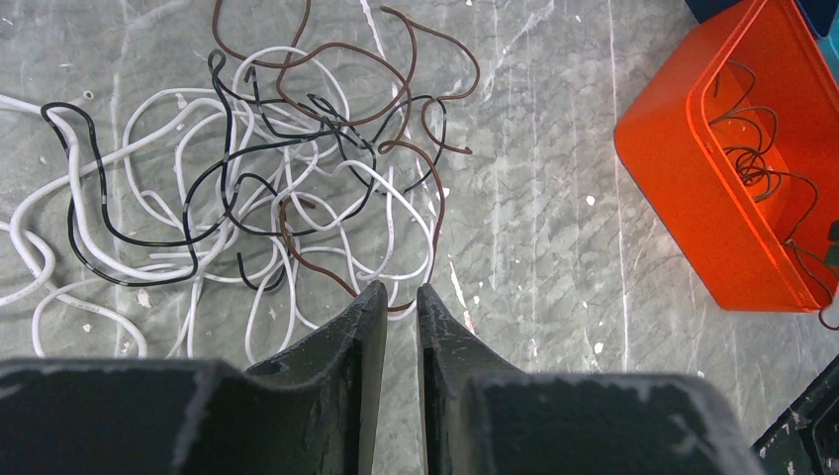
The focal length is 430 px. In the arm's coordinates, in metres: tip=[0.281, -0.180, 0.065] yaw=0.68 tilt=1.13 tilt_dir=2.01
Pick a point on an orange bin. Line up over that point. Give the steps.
Orange bin: at (729, 232)
Spot straight below the gripper: (350, 297)
Offset right in the image ~ 0.244 m
Offset up in the image ~ 0.049 m
Image right, in the arm's axes = (cos(yaw), sin(yaw)) = (cos(0.68), sin(0.68)) = (0.778, 0.629)
Image up, in the arm's axes = (-sin(yaw), cos(yaw)) = (-0.629, 0.778)
Move = offset right * image right + offset up * image up = 0.244 * (0.778, 0.629) + 0.049 * (-0.629, 0.778) = (0.159, 0.192) m
New position = tip + move = (0.281, -0.180) + (0.159, 0.192) = (0.440, 0.012) m
Distance to move = sqrt(0.159**2 + 0.192**2) = 0.249 m
Lined up to begin with (within 0.02 m)? 0.249 >= 0.02, so no
